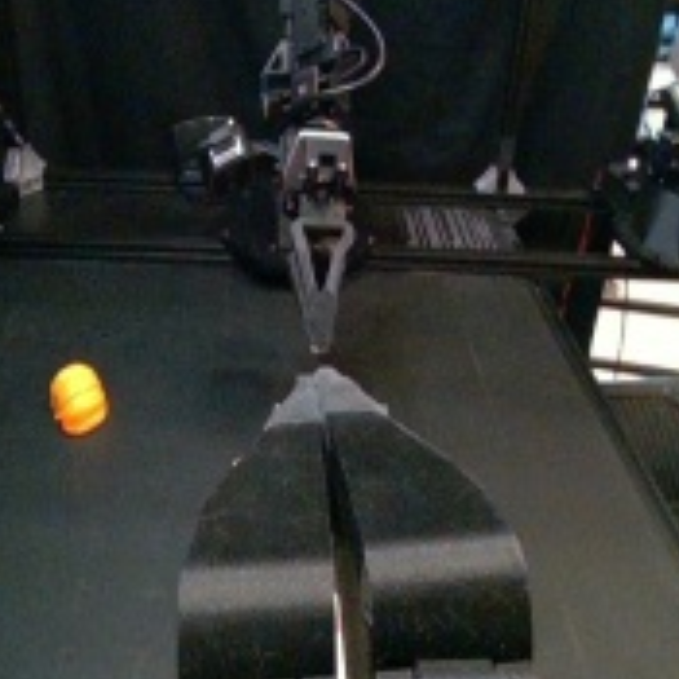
Which has the larger depth value, pixel (463, 358) or pixel (564, 479)? Answer: Pixel (463, 358)
Estimate the distance between the camera and pixel (133, 9). Give it in inches. Answer: ~37.1 inches
please estimate depth for pixel (114, 102)
Give it in inches. Answer: ~39.7 inches
How far back from pixel (576, 405) is pixel (203, 52) along the optical axis (inches)? Answer: ~12.2 inches
